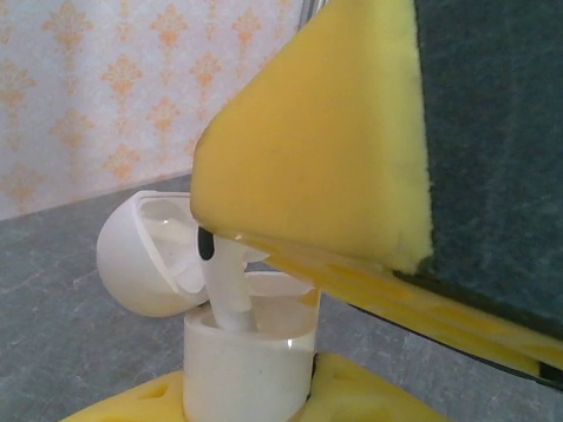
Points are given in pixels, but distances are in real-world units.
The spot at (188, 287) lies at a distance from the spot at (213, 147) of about 2 cm.
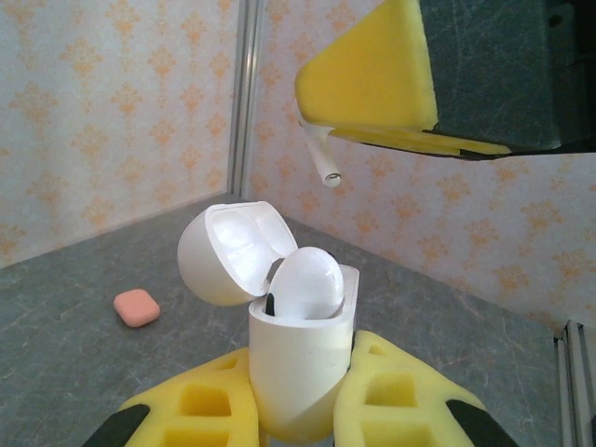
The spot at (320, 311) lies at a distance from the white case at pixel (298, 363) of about 1 cm.
